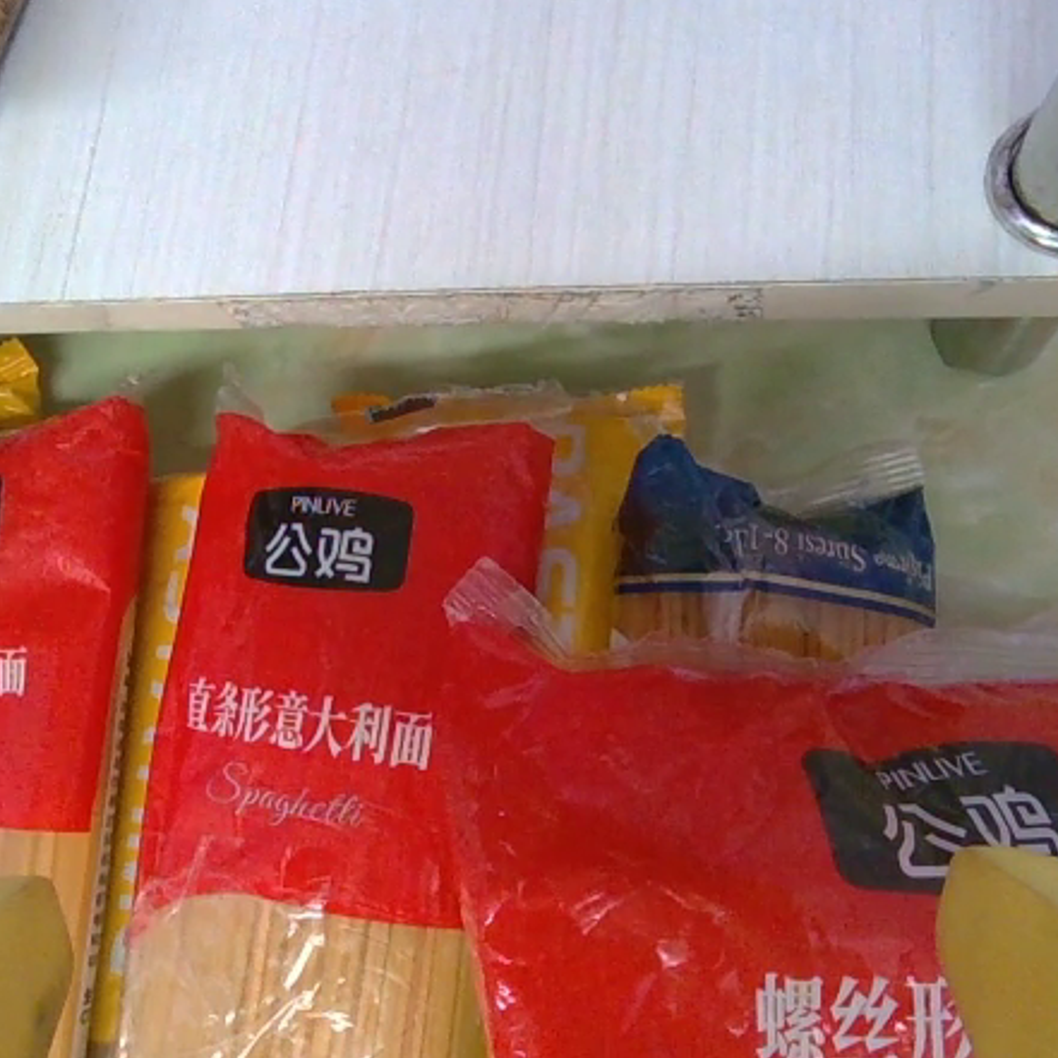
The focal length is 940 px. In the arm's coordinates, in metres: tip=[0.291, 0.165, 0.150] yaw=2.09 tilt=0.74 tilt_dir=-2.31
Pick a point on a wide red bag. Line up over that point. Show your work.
Wide red bag: pixel (716, 924)
Spot straight below the gripper: (589, 867)
Error right in the image ≈ 0.017 m
Error up in the image ≈ -0.009 m
Image right, in the arm's axes = (cos(yaw), sin(yaw)) = (cos(2.09), sin(2.09)) = (-0.496, 0.868)
Image up, in the arm's axes = (-sin(yaw), cos(yaw)) = (-0.868, -0.496)
Move = error right * image right + error up * image up = 0.017 * (-0.496, 0.868) + (-0.009) * (-0.868, -0.496) = (-0.001, 0.019) m
Goal = tip + move = (0.291, 0.165) + (-0.001, 0.019) = (0.290, 0.184) m
Distance to move = sqrt((-0.001)^2 + 0.019^2) = 0.019 m
Lined up before the move (within 0.02 m)? 0.019 < 0.02, so yes
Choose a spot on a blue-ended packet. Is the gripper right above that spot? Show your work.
Blue-ended packet: pixel (764, 552)
Spot straight below the gripper: (589, 867)
Error right in the image ≈ 0.030 m
Error up in the image ≈ 0.057 m
Image right, in the arm's axes = (cos(yaw), sin(yaw)) = (cos(2.09), sin(2.09)) = (-0.496, 0.868)
Image up, in the arm's axes = (-sin(yaw), cos(yaw)) = (-0.868, -0.496)
Move = error right * image right + error up * image up = 0.030 * (-0.496, 0.868) + 0.057 * (-0.868, -0.496) = (-0.064, -0.002) m
Goal = tip + move = (0.291, 0.165) + (-0.064, -0.002) = (0.227, 0.163) m
Distance to move = sqrt((-0.064)^2 + (-0.002)^2) = 0.064 m
Lined up (within 0.02 m)? 0.064 >= 0.02, so no
